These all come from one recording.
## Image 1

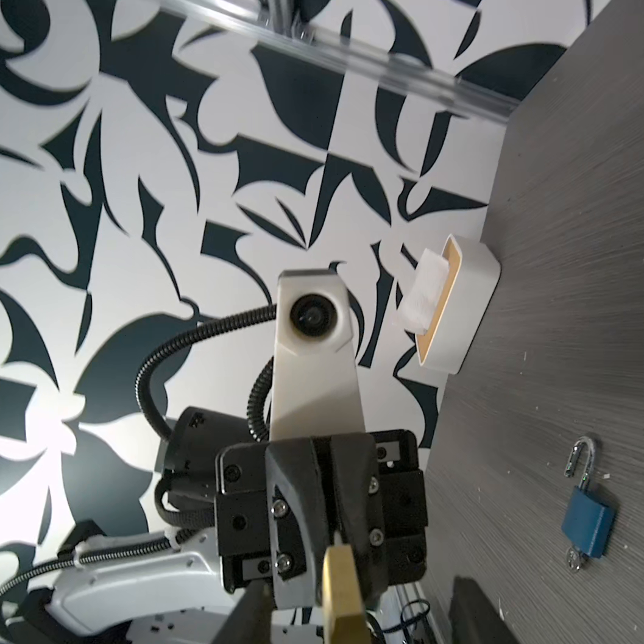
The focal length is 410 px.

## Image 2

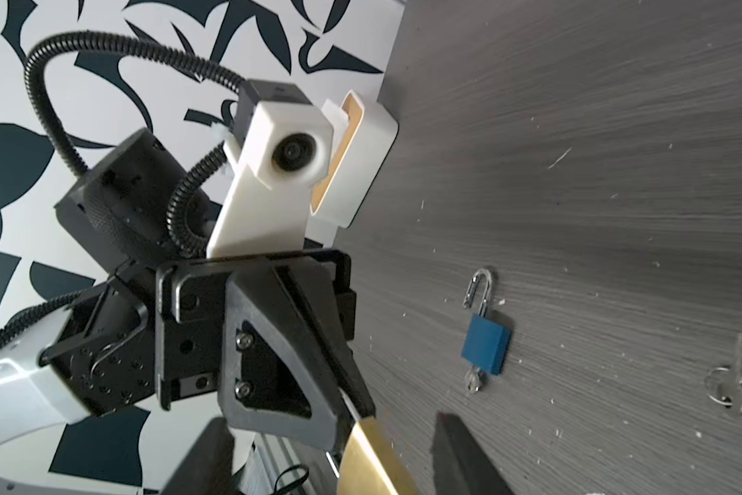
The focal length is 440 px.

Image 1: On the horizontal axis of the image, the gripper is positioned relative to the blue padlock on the left.
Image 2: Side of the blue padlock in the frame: right.
